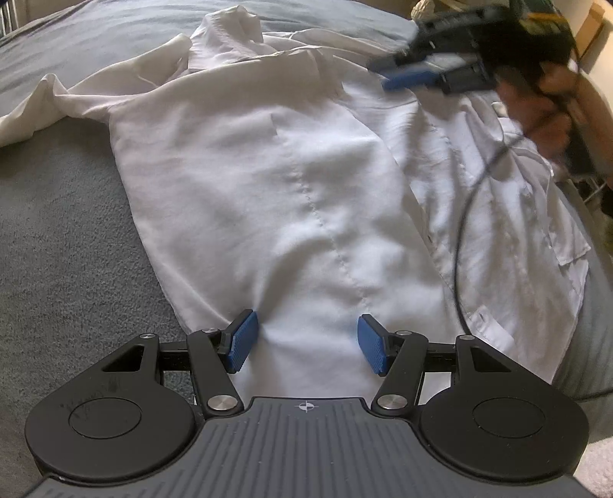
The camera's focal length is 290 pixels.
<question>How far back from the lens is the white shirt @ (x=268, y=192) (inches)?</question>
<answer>About 7.3 in from the camera.</answer>
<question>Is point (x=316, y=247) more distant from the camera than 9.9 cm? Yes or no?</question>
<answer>yes</answer>
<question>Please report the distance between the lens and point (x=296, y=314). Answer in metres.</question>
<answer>Depth: 0.154 m.</answer>
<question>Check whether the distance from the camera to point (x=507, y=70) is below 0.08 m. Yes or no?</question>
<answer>no</answer>
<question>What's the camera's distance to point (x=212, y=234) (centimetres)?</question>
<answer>About 16.0 cm from the camera.</answer>
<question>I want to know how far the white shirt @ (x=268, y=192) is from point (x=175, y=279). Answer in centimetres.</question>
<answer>Around 8.3 cm.</answer>
